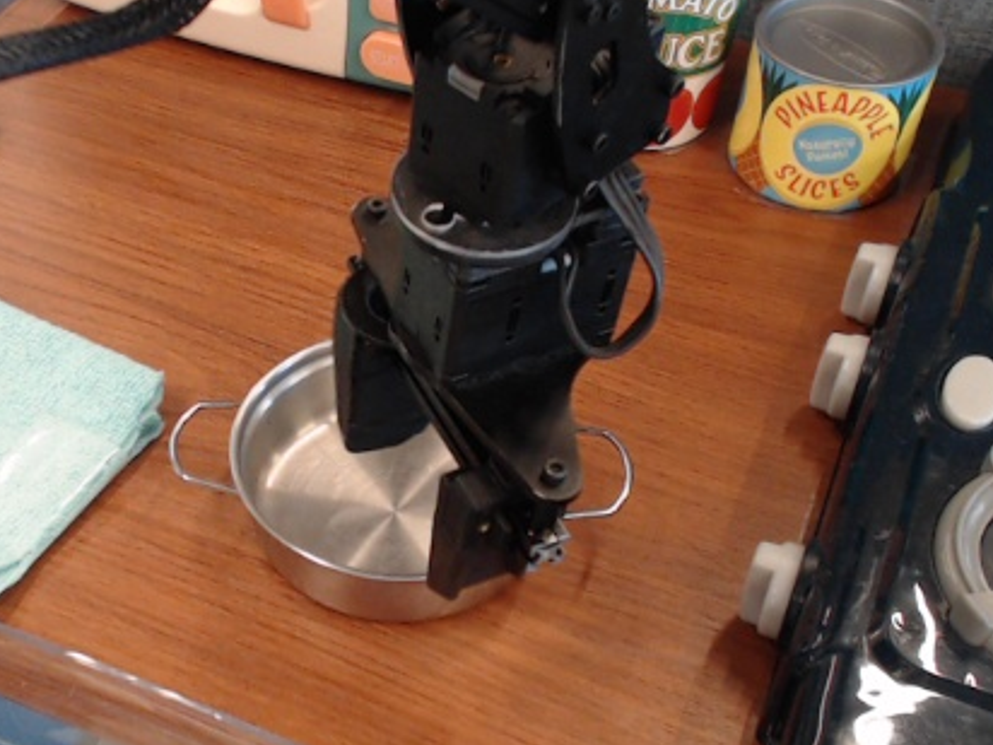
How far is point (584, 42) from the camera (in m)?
0.256
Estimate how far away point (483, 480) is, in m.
0.332
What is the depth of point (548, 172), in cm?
29.2
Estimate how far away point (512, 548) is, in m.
0.334
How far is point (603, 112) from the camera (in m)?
0.277
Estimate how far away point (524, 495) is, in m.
0.332
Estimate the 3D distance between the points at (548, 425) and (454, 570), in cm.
4.7
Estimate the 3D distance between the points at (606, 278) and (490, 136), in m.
0.058
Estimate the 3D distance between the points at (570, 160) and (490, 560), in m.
0.123
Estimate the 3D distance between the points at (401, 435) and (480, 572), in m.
0.052
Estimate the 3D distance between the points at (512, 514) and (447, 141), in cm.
8.9
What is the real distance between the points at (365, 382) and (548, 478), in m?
0.078
